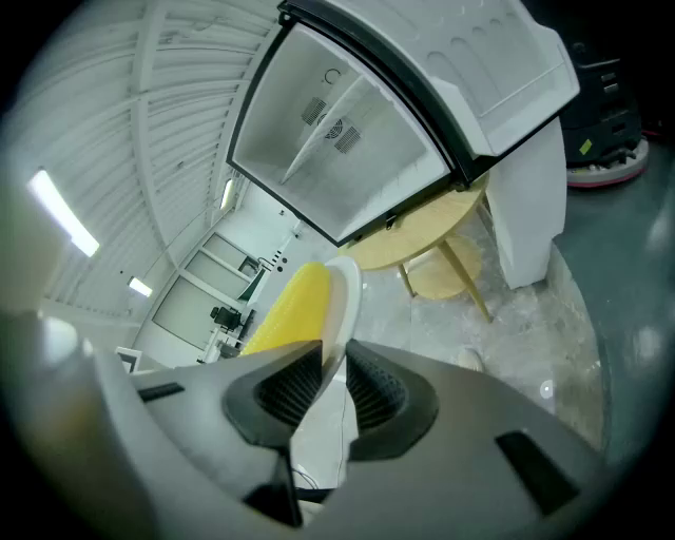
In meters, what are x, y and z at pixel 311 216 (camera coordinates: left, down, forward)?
(0.080, -0.160, 0.484)

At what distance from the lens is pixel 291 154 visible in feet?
1.64

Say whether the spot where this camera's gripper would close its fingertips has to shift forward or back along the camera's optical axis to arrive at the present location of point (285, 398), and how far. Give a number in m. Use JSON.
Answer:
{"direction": "back", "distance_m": 0.036}

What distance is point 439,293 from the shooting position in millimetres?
633

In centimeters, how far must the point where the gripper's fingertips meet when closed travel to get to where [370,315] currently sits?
118.9

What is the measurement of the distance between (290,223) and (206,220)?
2760 millimetres

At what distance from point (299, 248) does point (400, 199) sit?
2.81 meters

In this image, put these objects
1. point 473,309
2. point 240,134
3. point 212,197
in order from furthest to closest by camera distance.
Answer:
point 212,197
point 473,309
point 240,134

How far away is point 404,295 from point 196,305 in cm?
538.1

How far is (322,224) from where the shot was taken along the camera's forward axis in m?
0.50

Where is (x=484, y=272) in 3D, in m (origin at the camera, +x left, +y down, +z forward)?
(-0.842, 0.029, 0.716)

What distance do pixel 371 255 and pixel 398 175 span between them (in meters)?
0.27

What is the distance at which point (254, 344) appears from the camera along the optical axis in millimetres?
113

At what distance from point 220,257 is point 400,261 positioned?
5.84m

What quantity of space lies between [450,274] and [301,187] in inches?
28.12

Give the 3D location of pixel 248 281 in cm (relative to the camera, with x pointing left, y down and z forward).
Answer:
(299.1, 45.7, 495.0)

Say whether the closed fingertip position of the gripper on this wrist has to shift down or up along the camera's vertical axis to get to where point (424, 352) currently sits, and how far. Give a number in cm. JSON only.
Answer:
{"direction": "down", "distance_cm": 42.5}

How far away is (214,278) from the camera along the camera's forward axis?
171.49 inches

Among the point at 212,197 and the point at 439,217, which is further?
the point at 212,197

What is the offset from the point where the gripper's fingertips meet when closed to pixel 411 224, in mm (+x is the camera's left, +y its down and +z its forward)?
(-189, -159, 253)

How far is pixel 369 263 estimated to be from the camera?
0.41 m

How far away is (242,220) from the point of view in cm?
488.9

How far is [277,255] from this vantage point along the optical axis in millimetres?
2814

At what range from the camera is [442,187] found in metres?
0.30

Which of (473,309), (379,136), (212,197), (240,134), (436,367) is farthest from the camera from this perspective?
(212,197)

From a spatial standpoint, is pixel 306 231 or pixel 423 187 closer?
pixel 423 187

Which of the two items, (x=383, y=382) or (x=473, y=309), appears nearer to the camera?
(x=383, y=382)
